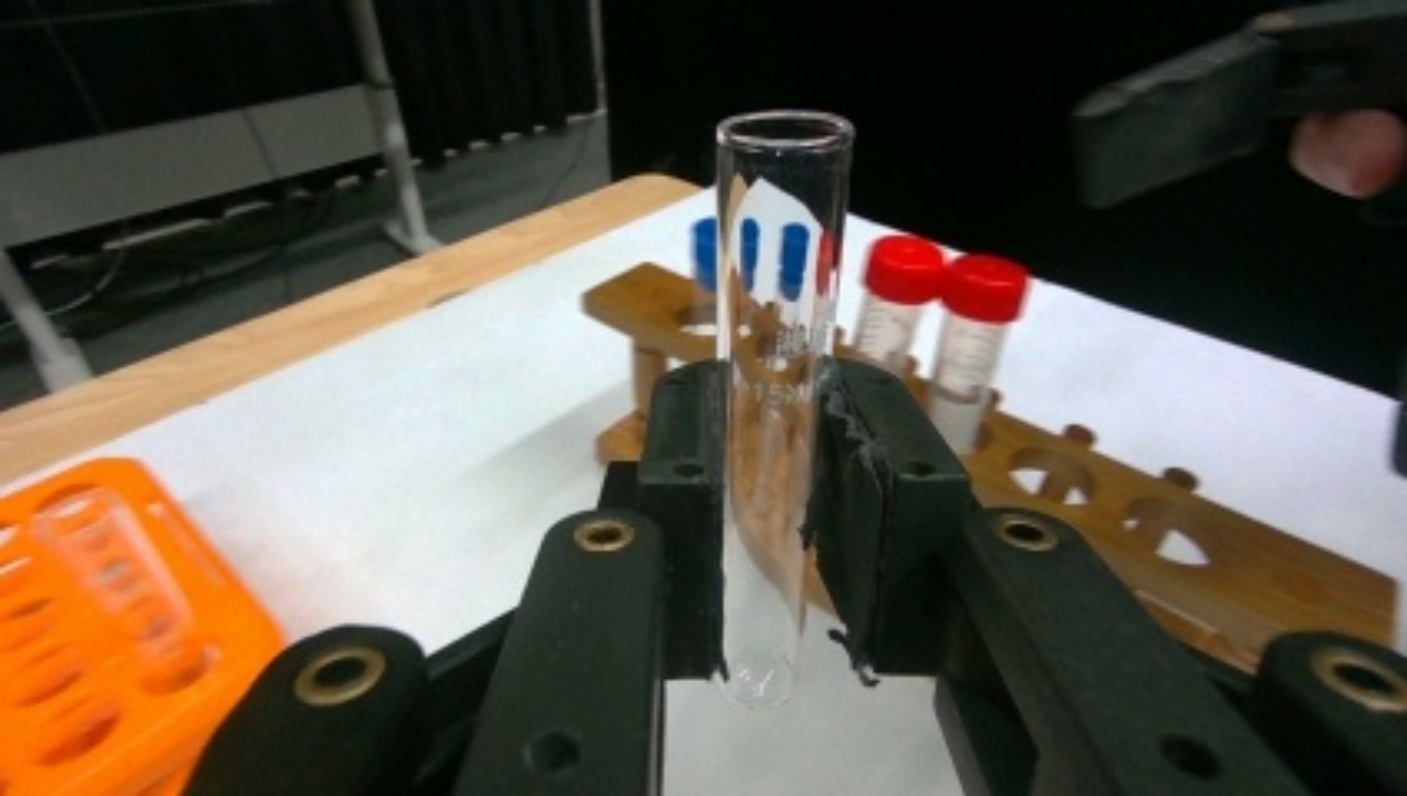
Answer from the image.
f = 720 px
Set the gripper width for the red cap at 907,266: how wide is it? Give it in mm.
Answer: roughly 19 mm
